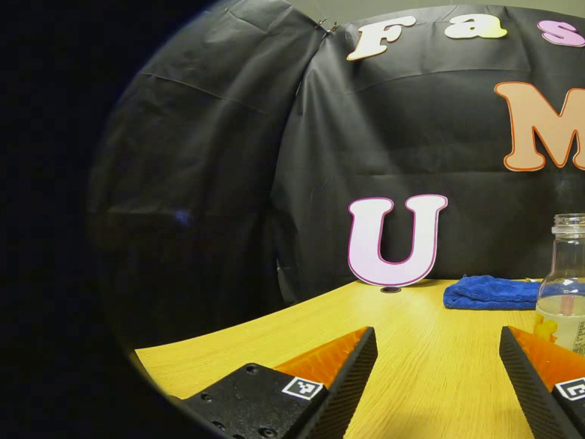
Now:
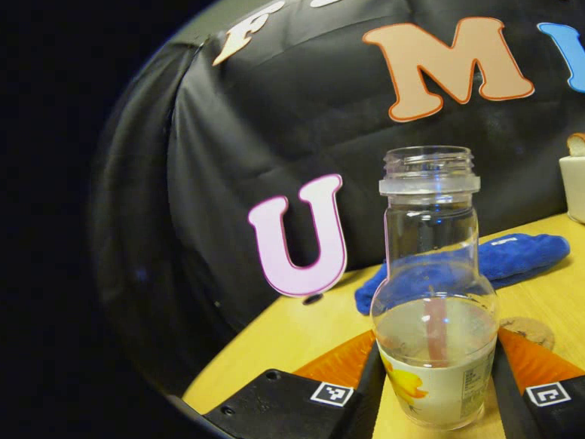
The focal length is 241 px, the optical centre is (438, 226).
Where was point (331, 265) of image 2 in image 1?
[417, 267]
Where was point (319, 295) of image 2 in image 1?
[397, 288]
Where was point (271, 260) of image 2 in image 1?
[359, 248]
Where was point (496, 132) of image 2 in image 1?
[578, 195]
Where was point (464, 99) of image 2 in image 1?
[561, 163]
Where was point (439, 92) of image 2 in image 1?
[544, 153]
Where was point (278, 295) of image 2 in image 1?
[354, 279]
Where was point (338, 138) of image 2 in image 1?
[456, 168]
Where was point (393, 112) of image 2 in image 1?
[507, 161]
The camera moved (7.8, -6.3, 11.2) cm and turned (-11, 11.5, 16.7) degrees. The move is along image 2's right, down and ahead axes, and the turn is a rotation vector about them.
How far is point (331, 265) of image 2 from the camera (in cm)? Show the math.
Same point in image 1: (417, 267)
Lens distortion: too large to triangulate
Depth by eye ≈ 49.1 cm
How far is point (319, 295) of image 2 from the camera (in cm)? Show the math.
Same point in image 1: (397, 288)
Lens distortion: too large to triangulate
Depth by eye ≈ 47.2 cm
